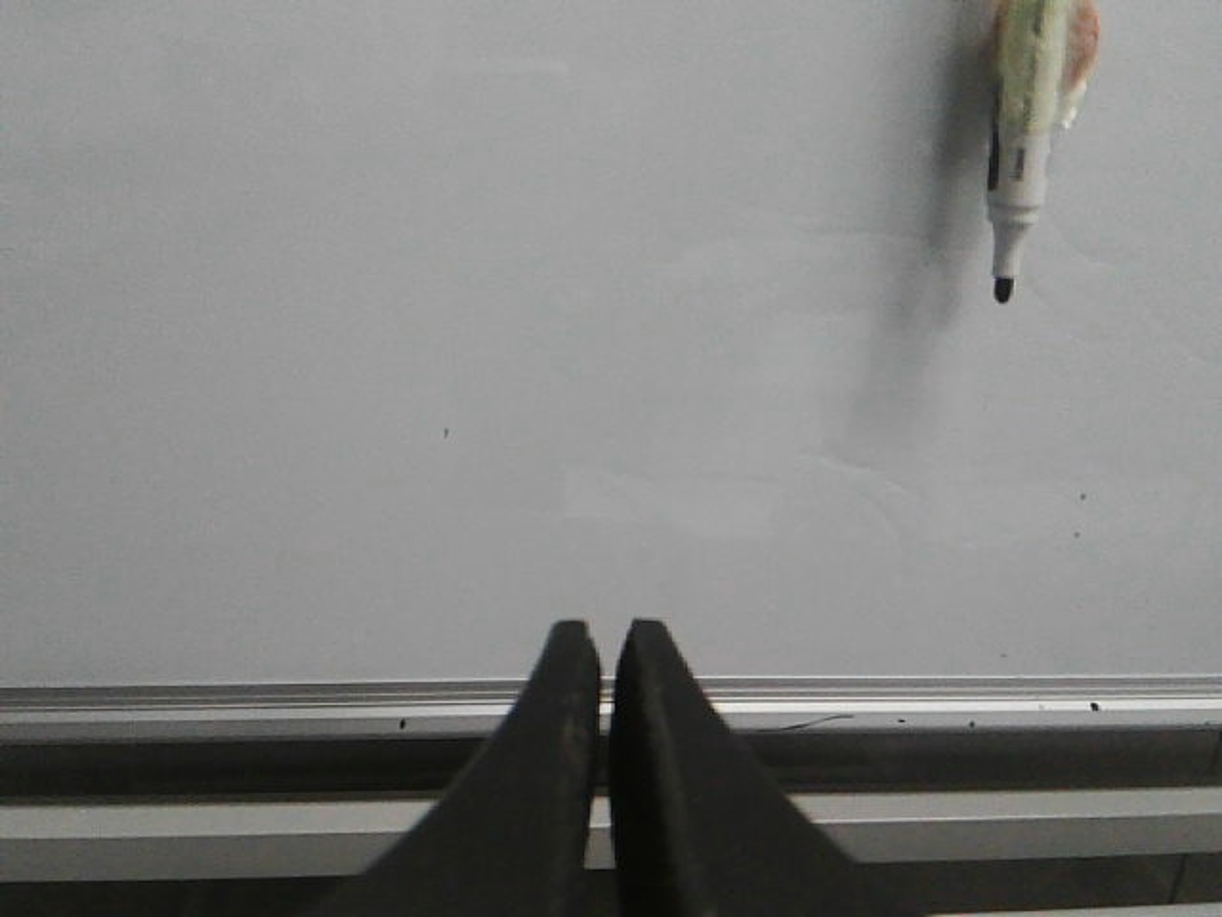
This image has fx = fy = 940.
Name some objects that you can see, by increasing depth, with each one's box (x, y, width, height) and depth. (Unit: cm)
1. whiteboard marker: [987, 0, 113, 302]; 23.4 cm
2. white whiteboard: [0, 0, 1222, 686]; 27.1 cm

